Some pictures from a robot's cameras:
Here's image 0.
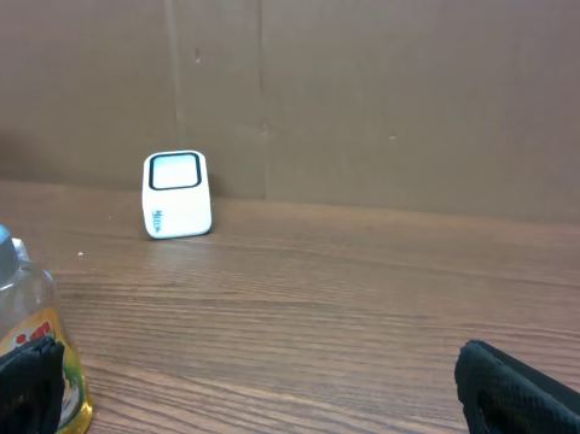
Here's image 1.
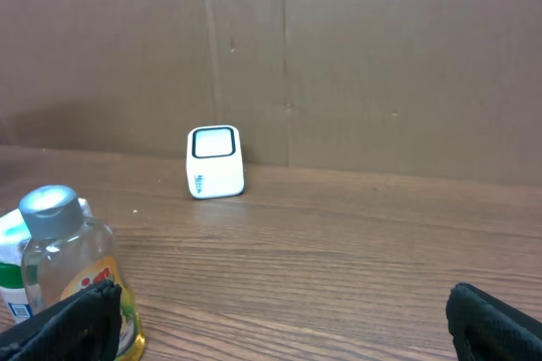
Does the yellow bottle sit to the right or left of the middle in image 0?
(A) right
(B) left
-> (B)
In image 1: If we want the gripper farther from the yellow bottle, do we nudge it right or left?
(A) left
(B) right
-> (B)
